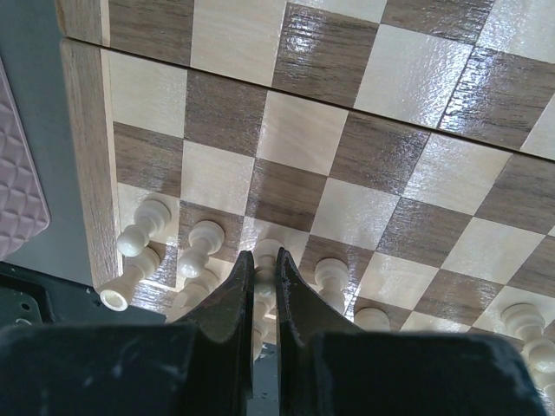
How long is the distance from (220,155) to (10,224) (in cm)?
13.0

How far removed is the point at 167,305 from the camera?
0.651ft

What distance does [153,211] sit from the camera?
15.5 cm

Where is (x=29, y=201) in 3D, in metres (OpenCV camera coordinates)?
(-0.141, -0.005, 0.190)

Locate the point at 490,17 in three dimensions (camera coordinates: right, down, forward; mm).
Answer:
(65, -59, 103)

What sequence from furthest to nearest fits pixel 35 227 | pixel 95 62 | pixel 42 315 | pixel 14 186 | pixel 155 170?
pixel 42 315
pixel 35 227
pixel 14 186
pixel 155 170
pixel 95 62

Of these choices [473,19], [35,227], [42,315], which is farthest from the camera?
[42,315]

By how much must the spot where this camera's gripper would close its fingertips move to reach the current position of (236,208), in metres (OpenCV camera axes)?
(-0.015, -0.021, 0.005)

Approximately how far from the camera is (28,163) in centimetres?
18.5

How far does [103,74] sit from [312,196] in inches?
3.76

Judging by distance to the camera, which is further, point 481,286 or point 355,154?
point 481,286

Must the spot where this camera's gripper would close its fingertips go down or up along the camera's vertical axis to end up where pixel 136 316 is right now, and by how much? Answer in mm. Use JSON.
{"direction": "down", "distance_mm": 57}

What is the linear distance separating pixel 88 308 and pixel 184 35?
21.7 centimetres

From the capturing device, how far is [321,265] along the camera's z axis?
6.26 inches

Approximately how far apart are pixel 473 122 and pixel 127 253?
143mm

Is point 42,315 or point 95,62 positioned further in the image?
point 42,315

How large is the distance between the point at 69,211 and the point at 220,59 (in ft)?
0.476

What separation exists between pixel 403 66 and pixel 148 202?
0.120 m

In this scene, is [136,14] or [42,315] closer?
[136,14]

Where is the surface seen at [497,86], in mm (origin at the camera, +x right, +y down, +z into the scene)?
(73, -41, 112)

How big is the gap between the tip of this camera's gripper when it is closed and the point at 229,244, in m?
0.026

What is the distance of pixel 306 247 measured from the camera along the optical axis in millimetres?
159

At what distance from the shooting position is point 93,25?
0.122m

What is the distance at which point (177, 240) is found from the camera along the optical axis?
17.0 cm

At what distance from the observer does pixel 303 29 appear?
0.112 meters

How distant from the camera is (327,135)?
129 mm

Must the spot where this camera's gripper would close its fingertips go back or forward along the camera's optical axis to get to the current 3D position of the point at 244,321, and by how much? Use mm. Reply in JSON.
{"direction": "back", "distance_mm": 73}
